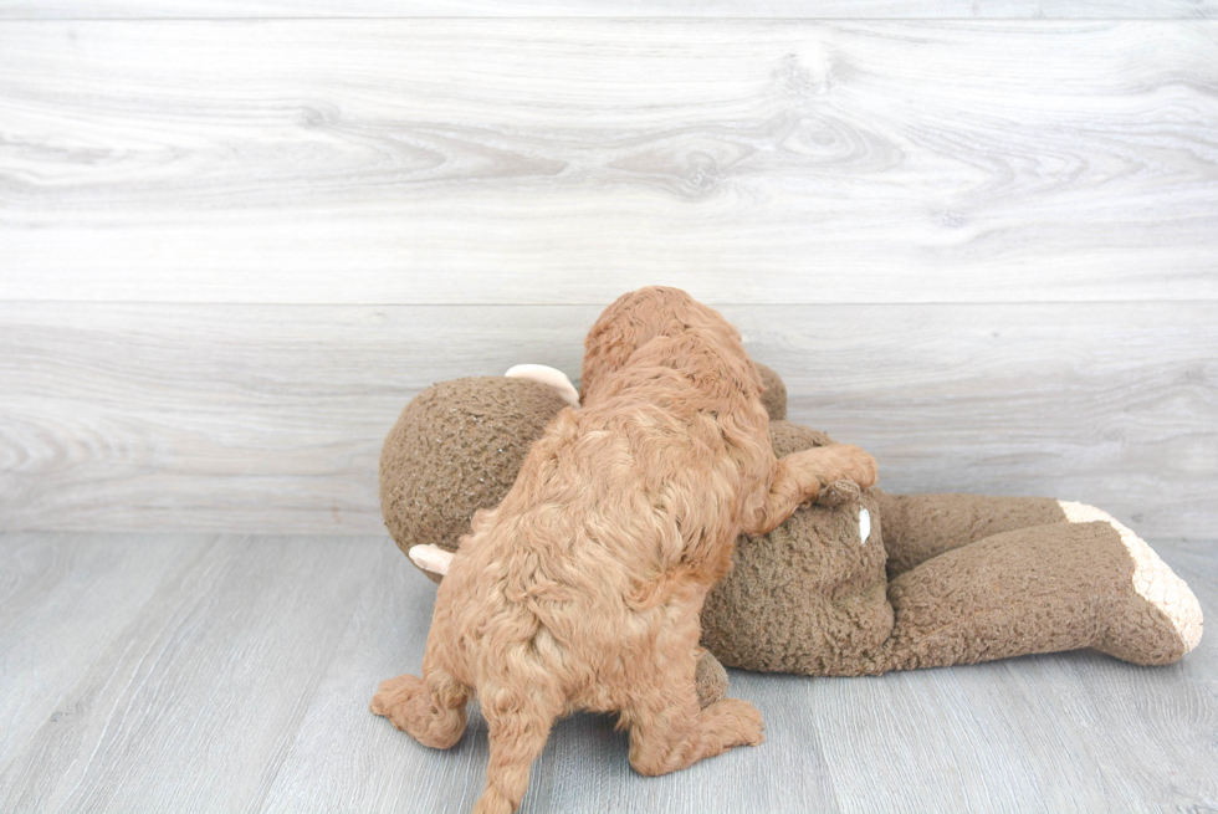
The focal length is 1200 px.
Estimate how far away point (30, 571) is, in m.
1.008
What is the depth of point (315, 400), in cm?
101.9
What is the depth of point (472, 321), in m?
0.987
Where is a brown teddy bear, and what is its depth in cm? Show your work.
Location: (822, 551)
Opposite edges: (380, 464), (1201, 631)
Apparent size = sqrt((1201 - 380)^2 + (631 - 464)^2) = 838 px
Real size: about 58.0 cm
Distance = focal length * real size / apparent size = 1200 * 58.0 / 838 = 83.1 cm
